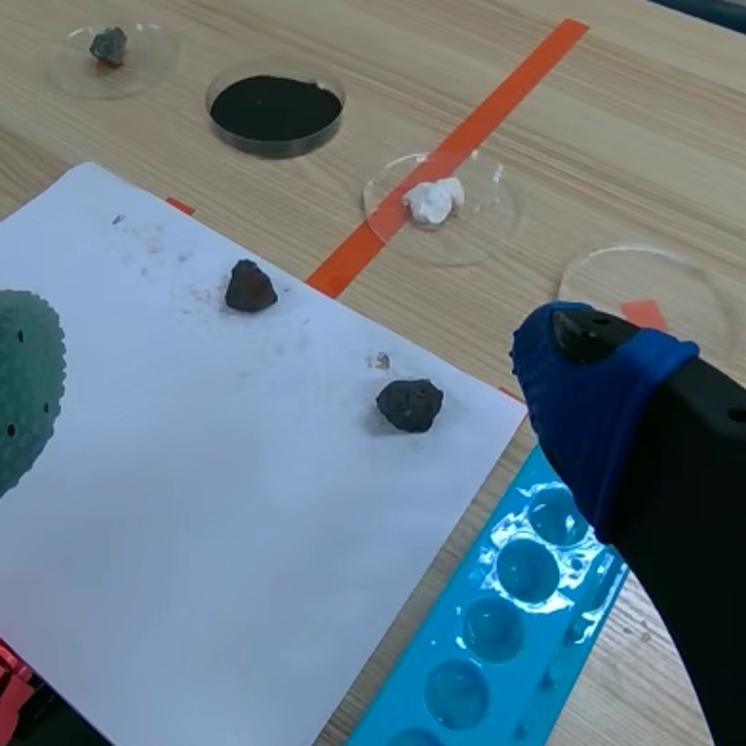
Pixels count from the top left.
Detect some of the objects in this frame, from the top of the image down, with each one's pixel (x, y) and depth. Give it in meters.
dark rock: [107, 46], 0.499 m
petri dish: [151, 52], 0.525 m
petri dish: [276, 107], 0.487 m
petri dish: [488, 219], 0.433 m
orange tape strip: [349, 259], 0.414 m
dark rock: [250, 290], 0.380 m
petri dish: [665, 290], 0.405 m
orange tape strip: [646, 313], 0.395 m
dark rock: [412, 406], 0.340 m

